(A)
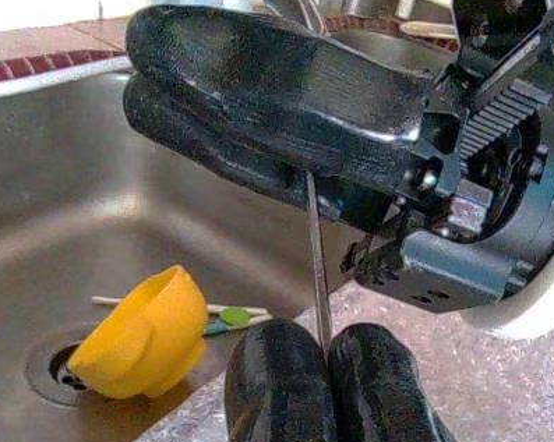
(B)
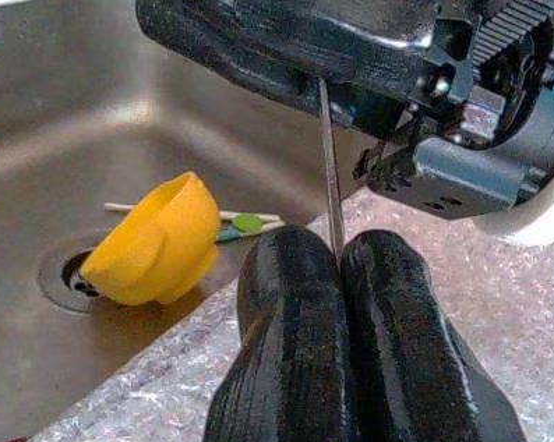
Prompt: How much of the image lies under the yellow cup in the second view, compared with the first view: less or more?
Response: more

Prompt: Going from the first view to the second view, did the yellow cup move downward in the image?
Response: no

